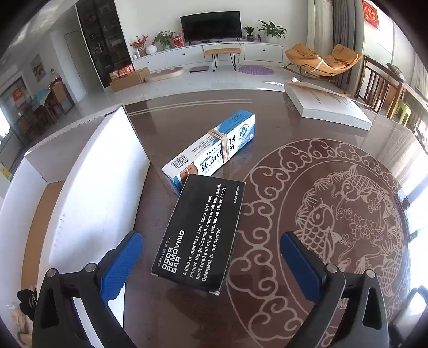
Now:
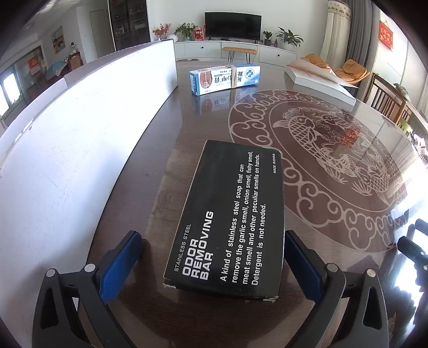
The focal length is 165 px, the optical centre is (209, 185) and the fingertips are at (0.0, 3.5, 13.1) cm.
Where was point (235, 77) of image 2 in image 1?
[227, 148]
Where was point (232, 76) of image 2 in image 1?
[223, 149]
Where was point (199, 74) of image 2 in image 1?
[179, 176]
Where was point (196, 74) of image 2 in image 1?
[175, 178]
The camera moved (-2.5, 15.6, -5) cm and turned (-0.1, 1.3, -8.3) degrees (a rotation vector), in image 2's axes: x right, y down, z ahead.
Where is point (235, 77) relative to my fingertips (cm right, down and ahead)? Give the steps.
Match in image 1: (227, 148)
Lens distortion: too large to triangulate
Depth ≈ 25.3 cm
Right of the camera ≈ 4.8 cm
Down from the camera ≈ -19.9 cm
Offset = (right, down, depth) - fingertips = (4.8, -19.9, 25.3) - (0.0, 3.5, 13.1) = (4.8, -23.4, 12.2) cm
Between the fingers? no
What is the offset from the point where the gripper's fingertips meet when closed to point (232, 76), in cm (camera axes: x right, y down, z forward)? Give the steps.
Match in image 1: (223, 149)
Lens distortion: too large to triangulate
Depth ≈ 24.9 cm
Right of the camera ≈ 4.2 cm
Down from the camera ≈ -19.7 cm
Offset = (right, down, depth) - fingertips = (4.2, -19.7, 24.9) - (0.0, 3.5, 13.1) = (4.2, -23.2, 11.8) cm
Between the fingers? no
